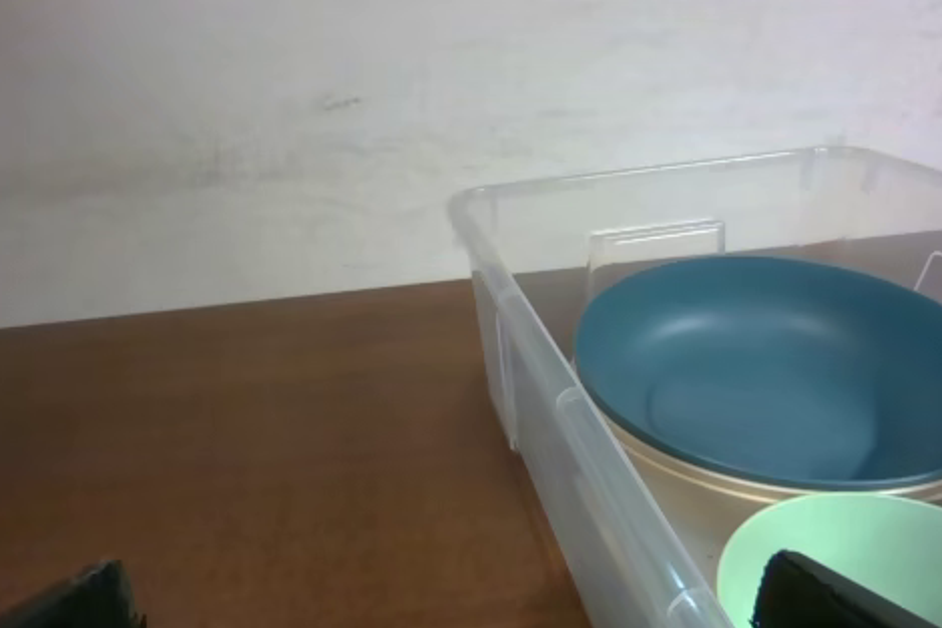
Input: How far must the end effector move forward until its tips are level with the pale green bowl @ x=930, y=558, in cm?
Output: 11.3cm
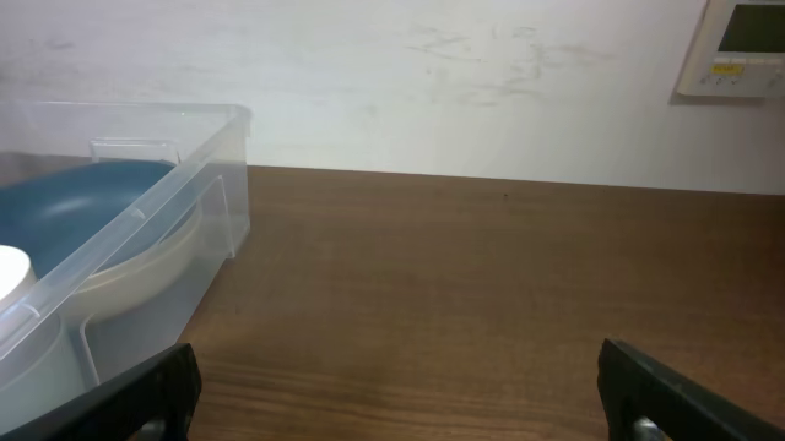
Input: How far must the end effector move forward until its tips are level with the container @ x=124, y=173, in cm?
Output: 32.4cm
